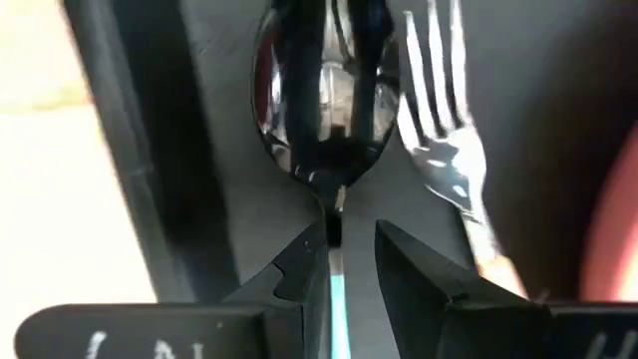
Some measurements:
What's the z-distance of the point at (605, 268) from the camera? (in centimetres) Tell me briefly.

The camera is separated from the point at (605, 268) by 10.9 cm.

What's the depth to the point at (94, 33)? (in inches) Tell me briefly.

The point at (94, 33) sits 2.9 in from the camera.

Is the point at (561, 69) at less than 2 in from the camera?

No.

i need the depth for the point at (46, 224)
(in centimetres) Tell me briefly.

Seen from the camera, the point at (46, 224) lies at a depth of 11.1 cm.

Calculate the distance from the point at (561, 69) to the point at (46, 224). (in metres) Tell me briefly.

The Euclidean distance from the point at (561, 69) to the point at (46, 224) measures 0.187 m.

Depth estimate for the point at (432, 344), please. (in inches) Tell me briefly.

The camera sees the point at (432, 344) at a depth of 2.5 in.

